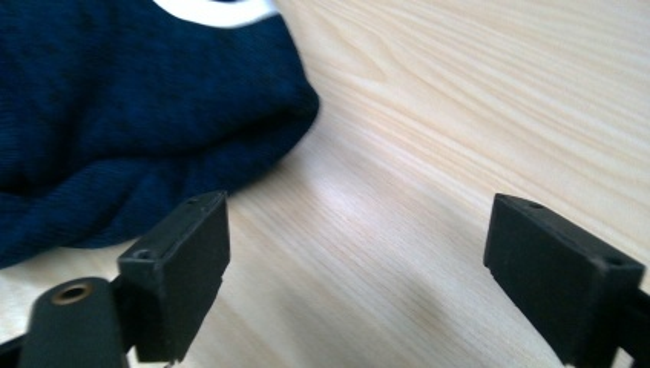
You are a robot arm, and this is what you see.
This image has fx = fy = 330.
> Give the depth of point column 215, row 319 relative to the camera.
Maybe 12.0 centimeters.
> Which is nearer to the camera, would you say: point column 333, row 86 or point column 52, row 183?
Point column 52, row 183 is in front.
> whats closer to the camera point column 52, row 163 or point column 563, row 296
The nearer one is point column 563, row 296.
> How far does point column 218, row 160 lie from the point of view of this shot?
Somewhere near 14.3 centimeters.
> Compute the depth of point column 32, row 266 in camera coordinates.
The depth is 12.9 centimeters.
